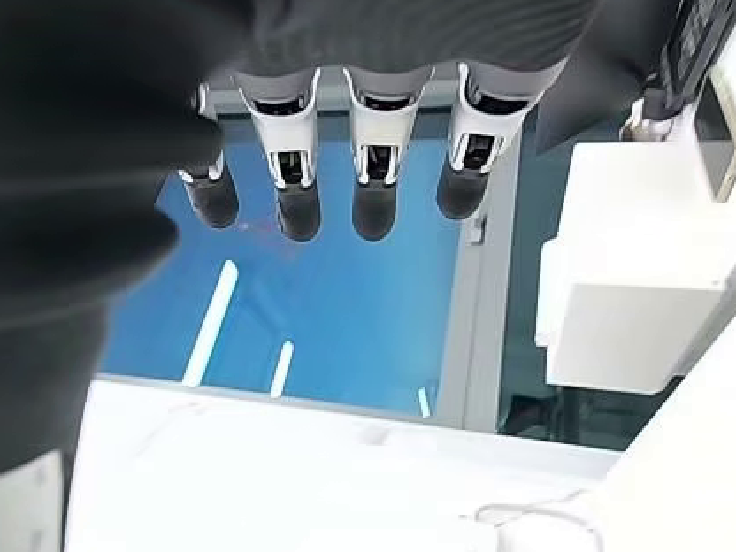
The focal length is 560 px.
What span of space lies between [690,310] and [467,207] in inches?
23.61

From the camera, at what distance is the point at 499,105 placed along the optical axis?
0.134 meters

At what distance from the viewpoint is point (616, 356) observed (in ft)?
2.597

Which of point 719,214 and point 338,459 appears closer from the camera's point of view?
point 719,214

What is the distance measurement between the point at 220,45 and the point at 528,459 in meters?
0.884

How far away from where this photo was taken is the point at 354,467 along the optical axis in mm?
884

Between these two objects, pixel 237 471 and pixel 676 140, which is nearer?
pixel 676 140

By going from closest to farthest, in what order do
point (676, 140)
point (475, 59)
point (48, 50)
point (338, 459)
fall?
point (48, 50) → point (475, 59) → point (676, 140) → point (338, 459)

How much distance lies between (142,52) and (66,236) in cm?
1.9

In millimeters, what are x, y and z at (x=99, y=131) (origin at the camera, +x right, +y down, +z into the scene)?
(-25, -14, 52)

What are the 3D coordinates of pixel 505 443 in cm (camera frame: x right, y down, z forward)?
(21.0, 25.9, 87.0)

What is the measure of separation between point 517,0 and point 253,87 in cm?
5.9

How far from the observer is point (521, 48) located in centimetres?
8.4

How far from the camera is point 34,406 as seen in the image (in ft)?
0.188

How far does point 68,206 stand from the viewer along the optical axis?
0.052 m

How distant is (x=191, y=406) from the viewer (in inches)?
38.66

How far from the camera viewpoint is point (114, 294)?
0.062m

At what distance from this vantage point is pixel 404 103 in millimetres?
140

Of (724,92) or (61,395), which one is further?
(724,92)

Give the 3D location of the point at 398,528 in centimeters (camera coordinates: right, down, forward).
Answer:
(4.6, 37.8, 82.9)

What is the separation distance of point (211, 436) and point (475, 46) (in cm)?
96.3

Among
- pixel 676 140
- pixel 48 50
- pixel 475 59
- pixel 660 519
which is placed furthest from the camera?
pixel 676 140

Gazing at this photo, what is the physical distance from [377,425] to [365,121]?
82.1 centimetres
